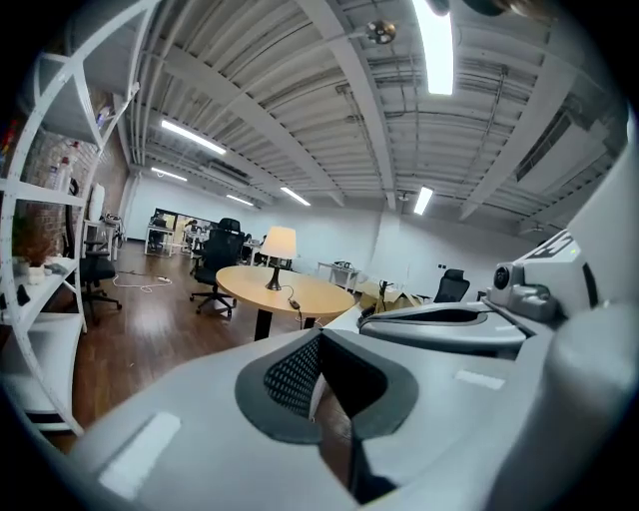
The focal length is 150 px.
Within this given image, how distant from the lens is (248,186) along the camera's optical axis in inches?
180.99

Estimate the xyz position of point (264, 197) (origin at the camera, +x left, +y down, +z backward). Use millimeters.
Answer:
(2073, -2167, -5300)

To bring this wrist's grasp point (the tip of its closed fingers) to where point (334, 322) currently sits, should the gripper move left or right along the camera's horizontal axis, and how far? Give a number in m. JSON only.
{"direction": "right", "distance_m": 0.055}

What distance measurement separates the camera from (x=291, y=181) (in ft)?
14.734

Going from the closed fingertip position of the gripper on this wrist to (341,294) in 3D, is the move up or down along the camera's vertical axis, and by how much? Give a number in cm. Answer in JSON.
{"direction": "down", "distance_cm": 25.2}

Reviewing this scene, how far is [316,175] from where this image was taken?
3281mm

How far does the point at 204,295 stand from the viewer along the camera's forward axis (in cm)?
172.6

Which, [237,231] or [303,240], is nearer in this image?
[237,231]

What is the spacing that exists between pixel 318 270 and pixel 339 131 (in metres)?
3.354

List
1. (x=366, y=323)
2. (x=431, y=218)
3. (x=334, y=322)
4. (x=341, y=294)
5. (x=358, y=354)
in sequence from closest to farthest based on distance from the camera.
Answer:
1. (x=358, y=354)
2. (x=366, y=323)
3. (x=334, y=322)
4. (x=341, y=294)
5. (x=431, y=218)

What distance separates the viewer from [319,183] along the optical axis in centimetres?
358.6

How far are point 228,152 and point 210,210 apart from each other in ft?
8.454

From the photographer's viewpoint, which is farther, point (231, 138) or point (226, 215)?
point (226, 215)

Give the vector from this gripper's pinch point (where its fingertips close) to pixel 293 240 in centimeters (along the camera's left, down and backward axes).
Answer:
(15.4, -13.4, -72.5)

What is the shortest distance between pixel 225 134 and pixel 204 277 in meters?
3.004

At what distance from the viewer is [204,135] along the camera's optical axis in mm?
2287

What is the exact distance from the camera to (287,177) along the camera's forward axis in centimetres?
424.0

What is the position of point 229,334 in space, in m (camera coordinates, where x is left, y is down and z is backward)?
(0.939, 0.844, -1.329)

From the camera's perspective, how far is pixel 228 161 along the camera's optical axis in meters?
3.134

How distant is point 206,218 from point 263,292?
18.133 ft

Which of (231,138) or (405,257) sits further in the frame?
(405,257)

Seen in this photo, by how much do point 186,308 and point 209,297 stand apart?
326mm

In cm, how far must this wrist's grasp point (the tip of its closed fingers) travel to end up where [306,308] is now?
61.1

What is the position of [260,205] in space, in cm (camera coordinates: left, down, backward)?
(247.3, -207.4, -592.1)

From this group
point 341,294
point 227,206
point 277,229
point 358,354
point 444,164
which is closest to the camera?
point 358,354

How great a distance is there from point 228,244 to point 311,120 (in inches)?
90.06

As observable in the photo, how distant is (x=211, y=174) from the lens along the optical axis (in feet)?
11.877
